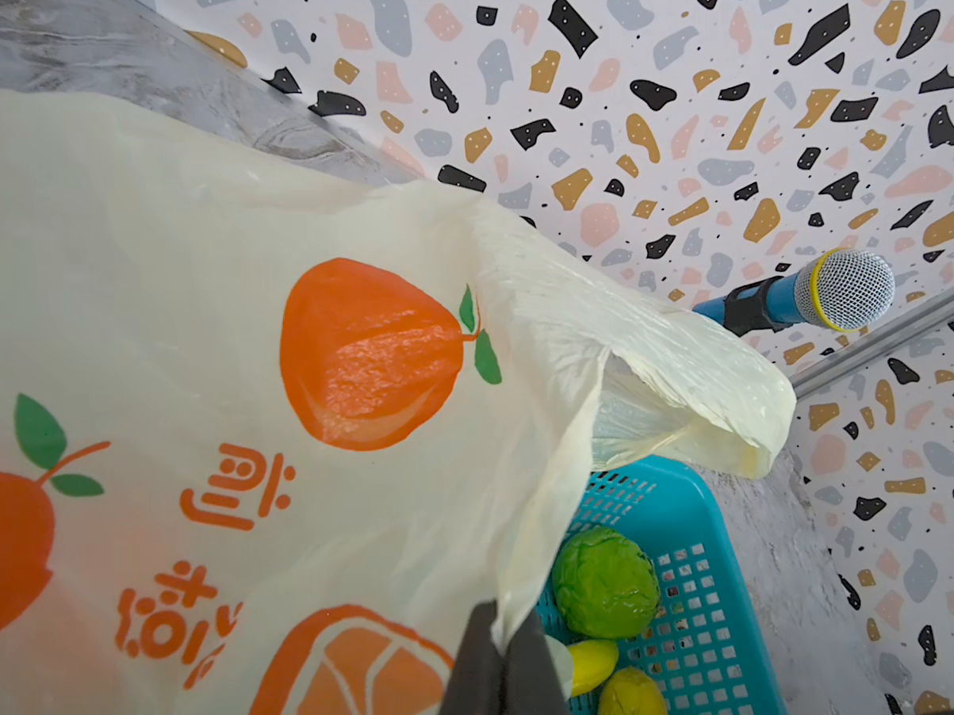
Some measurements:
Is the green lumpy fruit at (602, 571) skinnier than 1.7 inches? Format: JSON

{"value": false}

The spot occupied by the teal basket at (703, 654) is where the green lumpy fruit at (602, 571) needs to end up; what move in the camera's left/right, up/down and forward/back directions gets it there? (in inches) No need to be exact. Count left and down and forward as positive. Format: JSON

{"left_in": -3, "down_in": 2, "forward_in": 0}

